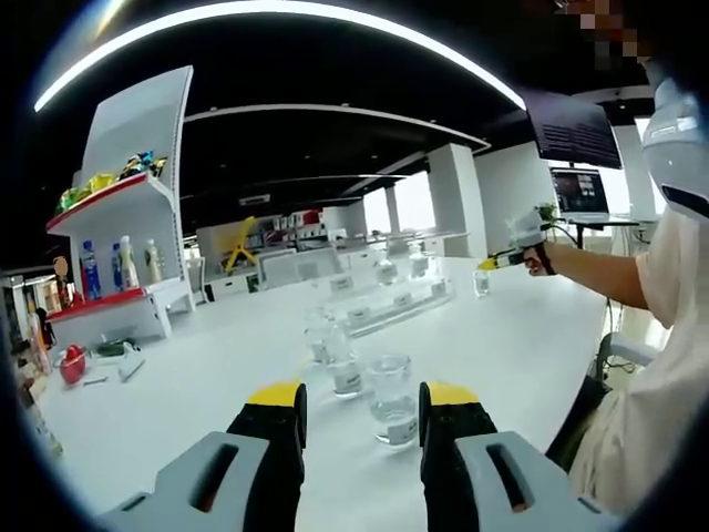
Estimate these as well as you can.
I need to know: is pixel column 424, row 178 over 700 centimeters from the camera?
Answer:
no
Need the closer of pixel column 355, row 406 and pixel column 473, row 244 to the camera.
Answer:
pixel column 355, row 406
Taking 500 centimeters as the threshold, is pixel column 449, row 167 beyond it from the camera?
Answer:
no
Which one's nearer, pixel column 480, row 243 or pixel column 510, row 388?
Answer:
pixel column 510, row 388
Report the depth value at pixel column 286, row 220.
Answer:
543 centimeters
